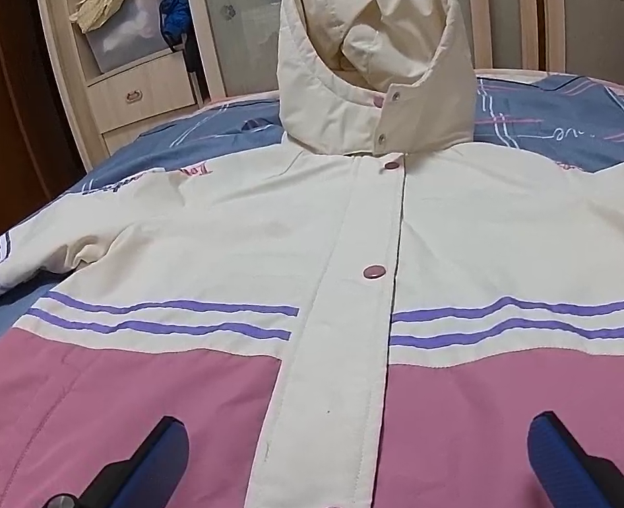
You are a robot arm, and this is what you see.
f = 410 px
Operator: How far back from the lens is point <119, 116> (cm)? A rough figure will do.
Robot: 132
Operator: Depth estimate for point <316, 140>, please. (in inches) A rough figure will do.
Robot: 18
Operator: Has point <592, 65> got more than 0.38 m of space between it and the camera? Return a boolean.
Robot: true
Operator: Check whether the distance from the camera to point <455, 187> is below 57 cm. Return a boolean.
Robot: true
